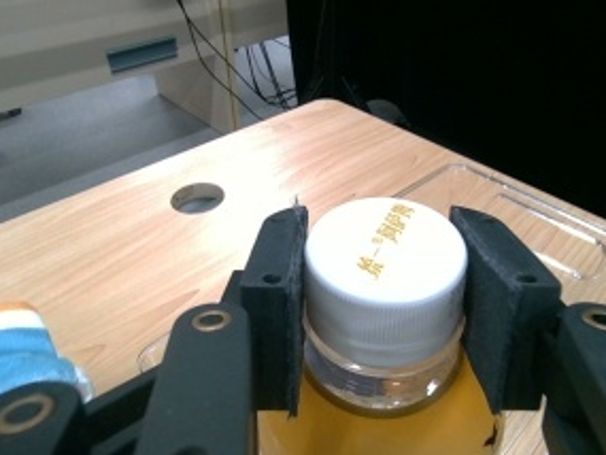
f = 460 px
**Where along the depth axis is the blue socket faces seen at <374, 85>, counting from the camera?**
I can't see the blue socket faces here.

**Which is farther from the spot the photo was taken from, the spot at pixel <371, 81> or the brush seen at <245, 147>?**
This photo doesn't show any brush.

**Give me the range from the camera to the spot at pixel <356, 430>.**
The camera's distance to the spot at pixel <356, 430> comes out to 3.2 inches.

**What is the distance between the camera and the bottle seen at <388, 315>?**
Measured from the camera, the bottle seen at <388, 315> is 3.0 inches away.

**I'd like to know which is nearer the camera: the spot at pixel <124, 3> or the spot at pixel <56, 249>.**
Between the spot at pixel <124, 3> and the spot at pixel <56, 249>, the one that comes first in depth is the spot at pixel <56, 249>.

